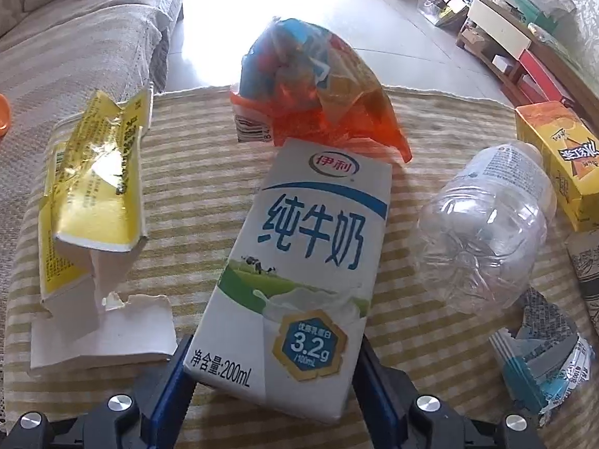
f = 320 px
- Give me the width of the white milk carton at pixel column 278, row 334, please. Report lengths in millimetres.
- roughly 50 mm
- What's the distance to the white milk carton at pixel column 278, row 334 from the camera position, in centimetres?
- roughly 9.6 cm
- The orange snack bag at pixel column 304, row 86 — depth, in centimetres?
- roughly 11.4 cm
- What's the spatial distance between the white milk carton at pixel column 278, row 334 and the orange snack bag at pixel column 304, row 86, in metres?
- roughly 0.096 m
